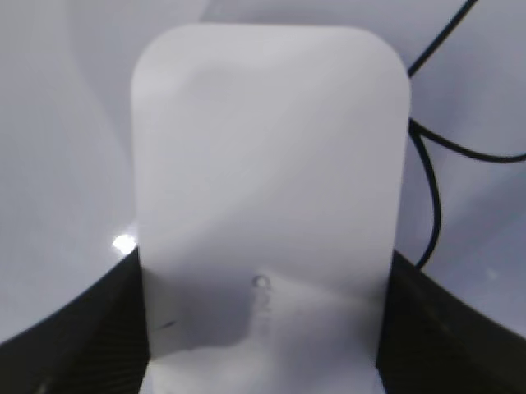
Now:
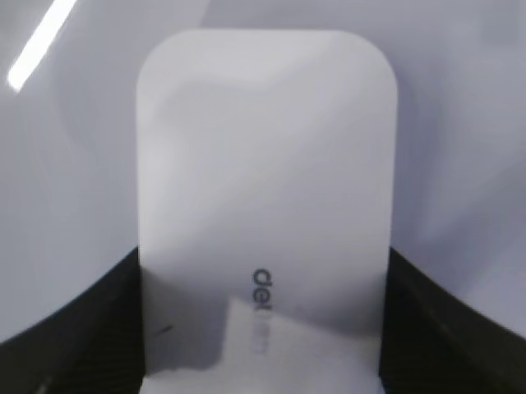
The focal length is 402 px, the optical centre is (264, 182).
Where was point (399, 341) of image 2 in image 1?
on the gripper
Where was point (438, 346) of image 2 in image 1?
on the gripper
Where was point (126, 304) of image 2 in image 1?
on the gripper
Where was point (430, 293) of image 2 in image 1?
on the gripper
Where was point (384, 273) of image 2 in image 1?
on the gripper
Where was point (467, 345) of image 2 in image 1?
on the gripper
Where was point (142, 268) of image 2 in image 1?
on the gripper
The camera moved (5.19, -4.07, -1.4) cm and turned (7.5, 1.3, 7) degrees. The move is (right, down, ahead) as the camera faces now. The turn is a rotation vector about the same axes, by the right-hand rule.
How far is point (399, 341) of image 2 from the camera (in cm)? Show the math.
In image 1: it moves with the camera, so can't triangulate
Depth ≈ 9.2 cm
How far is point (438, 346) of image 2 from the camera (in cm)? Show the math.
In image 1: it moves with the camera, so can't triangulate
Depth ≈ 7.3 cm
